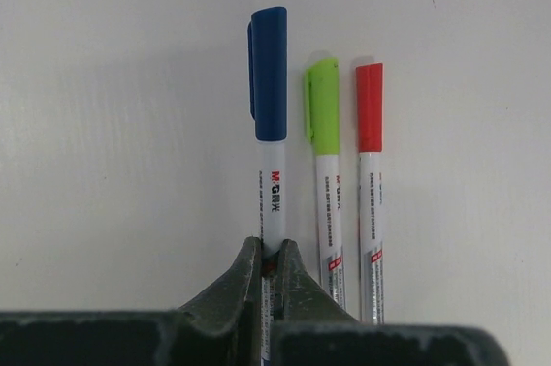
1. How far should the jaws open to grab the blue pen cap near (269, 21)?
1.3 centimeters
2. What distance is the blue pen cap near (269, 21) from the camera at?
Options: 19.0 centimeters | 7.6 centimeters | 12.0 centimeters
12.0 centimeters
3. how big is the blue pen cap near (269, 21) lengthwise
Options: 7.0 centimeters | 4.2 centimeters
4.2 centimeters
